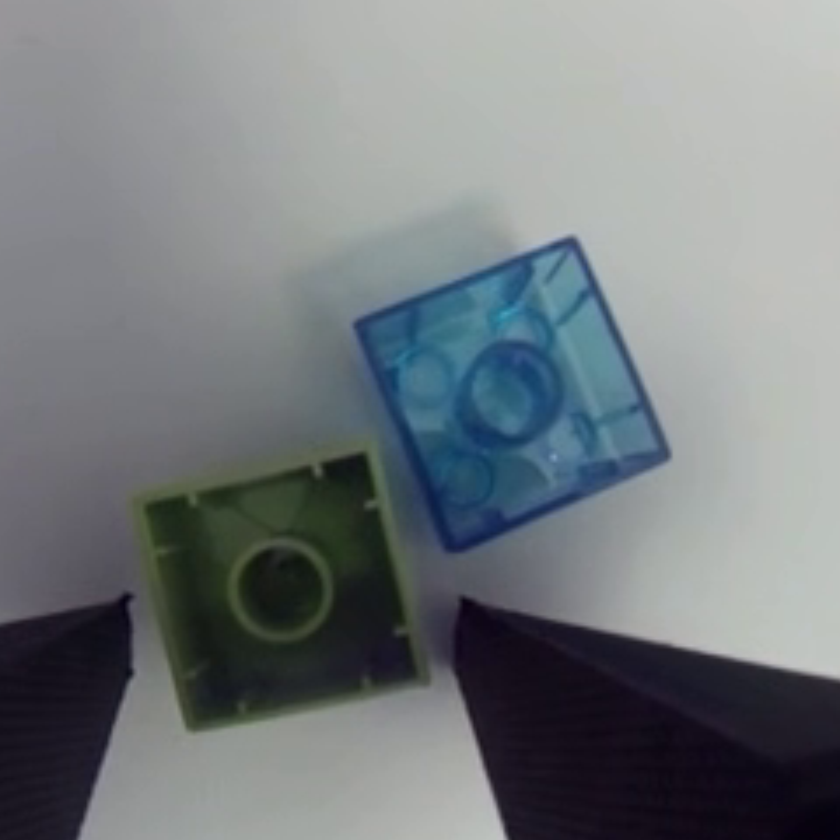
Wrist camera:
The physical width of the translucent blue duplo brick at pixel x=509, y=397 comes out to 3.2 centimetres.
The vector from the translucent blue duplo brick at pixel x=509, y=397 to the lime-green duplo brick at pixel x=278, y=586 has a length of 3.8 centimetres.
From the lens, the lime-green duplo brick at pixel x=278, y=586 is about 10.1 centimetres away.
